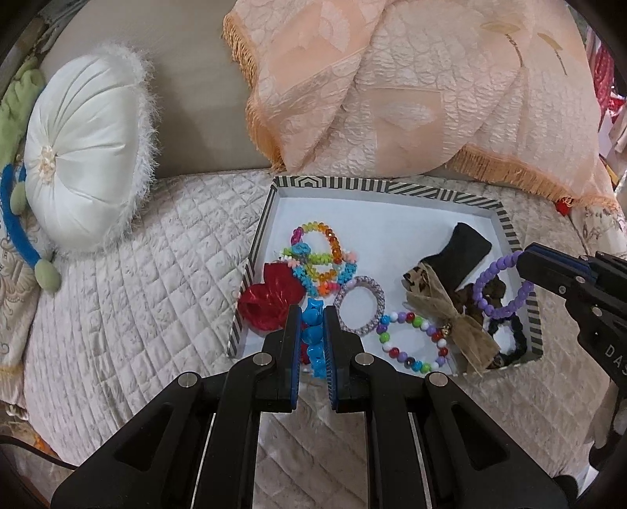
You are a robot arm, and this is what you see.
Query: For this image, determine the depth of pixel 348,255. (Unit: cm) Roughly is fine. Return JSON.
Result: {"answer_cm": 26}
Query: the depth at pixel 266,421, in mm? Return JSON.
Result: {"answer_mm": 183}
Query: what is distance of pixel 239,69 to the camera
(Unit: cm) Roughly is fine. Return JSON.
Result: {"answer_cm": 26}
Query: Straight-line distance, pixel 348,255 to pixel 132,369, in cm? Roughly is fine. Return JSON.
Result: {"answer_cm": 29}
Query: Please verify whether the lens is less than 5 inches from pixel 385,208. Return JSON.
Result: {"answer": false}
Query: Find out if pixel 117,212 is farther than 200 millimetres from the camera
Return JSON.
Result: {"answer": true}
